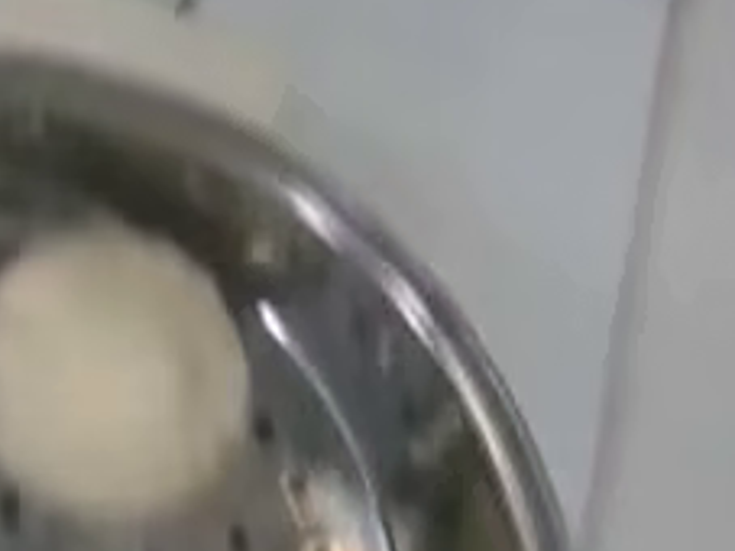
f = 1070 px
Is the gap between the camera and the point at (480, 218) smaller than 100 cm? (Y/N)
Y.
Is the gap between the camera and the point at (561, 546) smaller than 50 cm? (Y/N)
Y.
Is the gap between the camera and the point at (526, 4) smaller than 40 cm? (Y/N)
N.
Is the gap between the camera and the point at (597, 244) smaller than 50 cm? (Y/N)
N.
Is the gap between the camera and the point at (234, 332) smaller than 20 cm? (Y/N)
N.
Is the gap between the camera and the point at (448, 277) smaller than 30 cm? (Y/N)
N.
